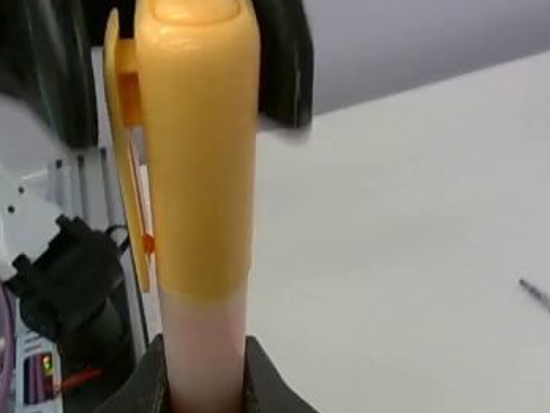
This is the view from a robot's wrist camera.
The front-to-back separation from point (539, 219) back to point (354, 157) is 98 millimeters.
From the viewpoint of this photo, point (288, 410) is 97 millimeters away.
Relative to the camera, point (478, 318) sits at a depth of 551 millimeters.
